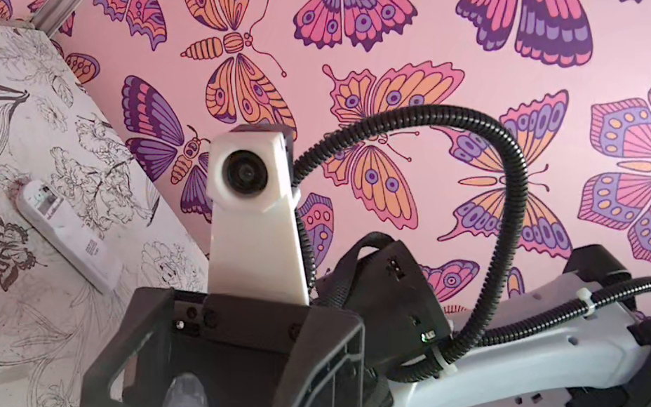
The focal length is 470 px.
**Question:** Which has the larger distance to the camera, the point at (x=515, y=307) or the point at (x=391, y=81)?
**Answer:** the point at (x=391, y=81)

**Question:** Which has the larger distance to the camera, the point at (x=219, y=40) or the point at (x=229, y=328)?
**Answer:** the point at (x=219, y=40)

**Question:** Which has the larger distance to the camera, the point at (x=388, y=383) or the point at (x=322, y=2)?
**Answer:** the point at (x=322, y=2)

